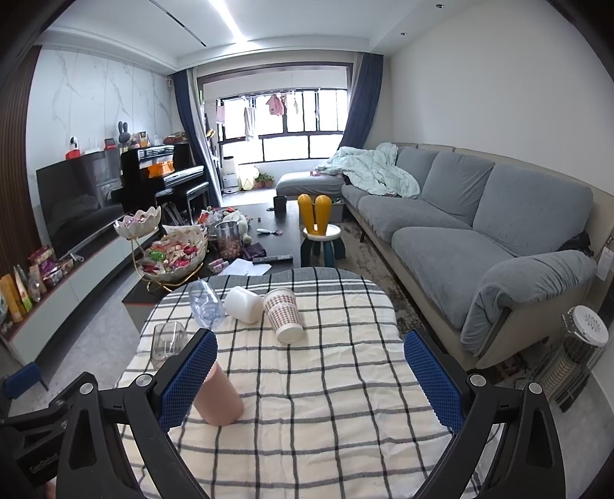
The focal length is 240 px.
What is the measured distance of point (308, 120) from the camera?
390.5 centimetres

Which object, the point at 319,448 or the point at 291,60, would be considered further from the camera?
the point at 291,60

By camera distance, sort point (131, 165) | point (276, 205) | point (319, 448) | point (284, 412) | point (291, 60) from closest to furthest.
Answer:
point (319, 448), point (284, 412), point (276, 205), point (131, 165), point (291, 60)

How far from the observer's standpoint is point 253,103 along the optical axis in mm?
3448

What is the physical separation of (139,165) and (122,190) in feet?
1.15

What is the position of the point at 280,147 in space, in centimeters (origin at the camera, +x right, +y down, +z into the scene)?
(-59.0, -227.6, 422.2)

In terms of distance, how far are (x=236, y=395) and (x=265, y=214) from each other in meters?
1.27

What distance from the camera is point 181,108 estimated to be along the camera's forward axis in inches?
96.66

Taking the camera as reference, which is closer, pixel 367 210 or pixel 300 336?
pixel 300 336

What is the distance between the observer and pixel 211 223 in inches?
44.35

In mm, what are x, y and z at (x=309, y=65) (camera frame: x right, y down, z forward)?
(-8, -2788, 2451)

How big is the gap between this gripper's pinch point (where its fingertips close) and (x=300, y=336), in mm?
320

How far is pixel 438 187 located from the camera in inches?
60.73

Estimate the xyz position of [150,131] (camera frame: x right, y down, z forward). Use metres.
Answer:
(-2.041, -1.694, 2.150)

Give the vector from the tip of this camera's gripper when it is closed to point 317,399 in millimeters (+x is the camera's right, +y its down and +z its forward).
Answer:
(9, 165, 184)

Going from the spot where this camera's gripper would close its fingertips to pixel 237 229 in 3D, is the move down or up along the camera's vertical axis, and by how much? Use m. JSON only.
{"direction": "up", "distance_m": 0.171}

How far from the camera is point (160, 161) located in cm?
220.0

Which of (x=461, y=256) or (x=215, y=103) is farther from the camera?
(x=215, y=103)

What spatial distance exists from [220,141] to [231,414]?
15.362ft

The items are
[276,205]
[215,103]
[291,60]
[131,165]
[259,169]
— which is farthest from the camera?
[259,169]

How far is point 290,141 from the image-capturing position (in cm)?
417.1

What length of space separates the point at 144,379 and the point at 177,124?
389.5cm

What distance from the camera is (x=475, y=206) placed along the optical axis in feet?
3.95

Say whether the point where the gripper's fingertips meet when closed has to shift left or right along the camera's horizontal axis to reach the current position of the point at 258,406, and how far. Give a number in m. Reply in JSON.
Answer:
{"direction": "left", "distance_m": 0.078}

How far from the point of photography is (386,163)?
2.23m

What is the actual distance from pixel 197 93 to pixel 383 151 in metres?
2.70

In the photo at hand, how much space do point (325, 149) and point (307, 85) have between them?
139.6 cm
